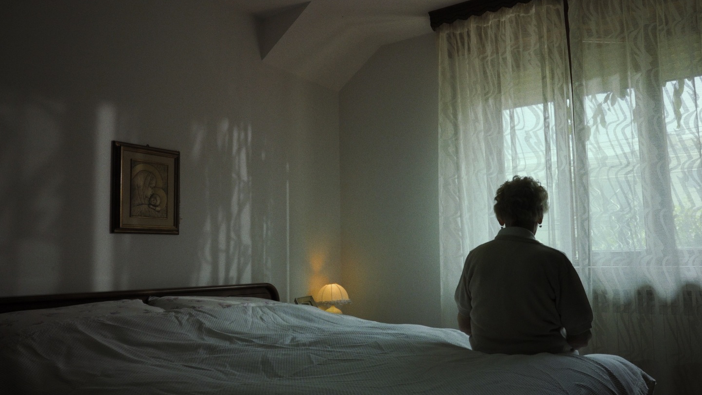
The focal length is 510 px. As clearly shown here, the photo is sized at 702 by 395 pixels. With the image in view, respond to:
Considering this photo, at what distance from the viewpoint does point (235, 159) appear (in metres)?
3.69

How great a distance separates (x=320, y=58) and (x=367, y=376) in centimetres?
327

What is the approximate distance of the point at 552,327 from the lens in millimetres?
1835

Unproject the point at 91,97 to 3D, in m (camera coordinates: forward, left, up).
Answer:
(2.81, 1.43, 0.55)

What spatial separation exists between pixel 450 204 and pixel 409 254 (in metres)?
0.61

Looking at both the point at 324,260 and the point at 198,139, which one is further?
the point at 324,260

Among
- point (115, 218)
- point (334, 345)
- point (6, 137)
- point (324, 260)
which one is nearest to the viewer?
point (334, 345)

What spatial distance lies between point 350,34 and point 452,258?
2018 mm

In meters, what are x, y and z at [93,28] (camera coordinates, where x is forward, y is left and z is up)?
(2.85, 1.44, 0.94)

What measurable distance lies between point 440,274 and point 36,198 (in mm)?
2806

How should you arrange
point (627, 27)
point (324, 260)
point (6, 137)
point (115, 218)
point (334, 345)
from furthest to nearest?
1. point (324, 260)
2. point (627, 27)
3. point (115, 218)
4. point (6, 137)
5. point (334, 345)

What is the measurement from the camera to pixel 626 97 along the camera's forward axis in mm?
3348

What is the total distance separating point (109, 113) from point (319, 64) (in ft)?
6.48

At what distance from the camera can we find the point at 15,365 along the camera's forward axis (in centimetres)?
173

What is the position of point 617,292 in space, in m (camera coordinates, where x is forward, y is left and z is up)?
(3.30, -1.70, -0.61)

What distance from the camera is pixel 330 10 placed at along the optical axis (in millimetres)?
3911

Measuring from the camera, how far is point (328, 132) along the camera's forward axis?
4.67 metres

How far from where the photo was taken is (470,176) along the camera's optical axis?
3899mm

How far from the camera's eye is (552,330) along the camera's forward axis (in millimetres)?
1844

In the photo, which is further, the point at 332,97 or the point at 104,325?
the point at 332,97

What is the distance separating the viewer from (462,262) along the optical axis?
12.6 ft

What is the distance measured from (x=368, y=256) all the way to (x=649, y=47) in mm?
2591

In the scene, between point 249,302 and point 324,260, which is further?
point 324,260
